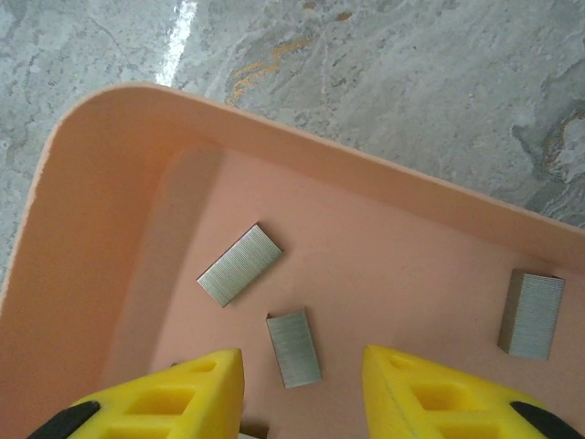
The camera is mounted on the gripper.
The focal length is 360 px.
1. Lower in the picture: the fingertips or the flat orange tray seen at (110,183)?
The fingertips
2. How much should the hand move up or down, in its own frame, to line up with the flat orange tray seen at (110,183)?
4.1 centimeters up
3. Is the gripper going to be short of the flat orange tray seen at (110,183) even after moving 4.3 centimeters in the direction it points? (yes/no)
No
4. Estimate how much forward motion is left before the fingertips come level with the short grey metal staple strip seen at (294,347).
1.7 centimeters
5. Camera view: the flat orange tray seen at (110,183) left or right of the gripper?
Left
